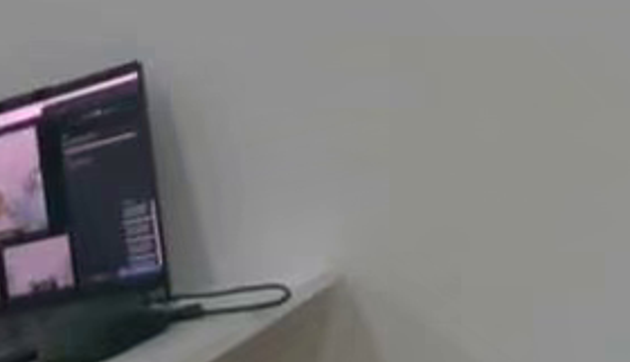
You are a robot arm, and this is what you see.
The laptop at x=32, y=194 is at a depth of 876 mm.
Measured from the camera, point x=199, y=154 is 827 mm away.
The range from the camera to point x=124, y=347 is 560 mm.
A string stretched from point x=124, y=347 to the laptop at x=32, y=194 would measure 378 mm.
